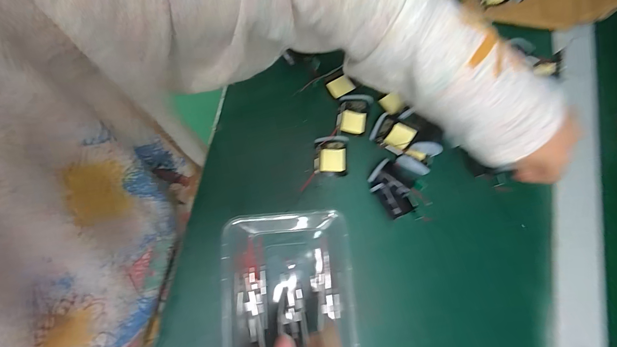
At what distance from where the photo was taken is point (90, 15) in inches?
5.63

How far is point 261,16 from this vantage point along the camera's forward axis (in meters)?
0.195

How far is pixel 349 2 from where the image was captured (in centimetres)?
19.7

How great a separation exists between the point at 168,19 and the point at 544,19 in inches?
17.78

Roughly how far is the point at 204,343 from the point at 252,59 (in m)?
0.268

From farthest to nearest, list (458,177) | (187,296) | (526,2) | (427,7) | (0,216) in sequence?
(526,2), (458,177), (187,296), (427,7), (0,216)

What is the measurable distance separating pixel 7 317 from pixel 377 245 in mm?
288

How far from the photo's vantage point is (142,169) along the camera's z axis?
224mm

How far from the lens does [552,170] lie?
10.73 inches

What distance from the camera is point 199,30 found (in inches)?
7.27

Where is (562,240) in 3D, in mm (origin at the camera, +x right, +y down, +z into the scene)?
(276, 73, 315)

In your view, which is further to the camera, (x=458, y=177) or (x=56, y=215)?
(x=458, y=177)

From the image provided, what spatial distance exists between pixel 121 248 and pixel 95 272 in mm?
21

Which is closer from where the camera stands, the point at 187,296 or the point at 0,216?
the point at 0,216

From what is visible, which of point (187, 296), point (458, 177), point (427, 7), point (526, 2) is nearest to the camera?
point (427, 7)

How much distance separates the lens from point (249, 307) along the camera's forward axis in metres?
0.282

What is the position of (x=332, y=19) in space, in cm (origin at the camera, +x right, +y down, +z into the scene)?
(1.7, -11.0, 20.6)

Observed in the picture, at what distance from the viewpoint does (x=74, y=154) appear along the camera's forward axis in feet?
0.581

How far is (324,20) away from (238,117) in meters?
0.175

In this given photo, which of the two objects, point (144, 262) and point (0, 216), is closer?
point (0, 216)

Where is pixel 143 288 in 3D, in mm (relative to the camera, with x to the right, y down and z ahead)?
(-141, 98, 247)

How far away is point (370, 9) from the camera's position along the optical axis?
7.87 inches

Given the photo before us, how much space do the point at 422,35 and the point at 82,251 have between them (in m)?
0.268
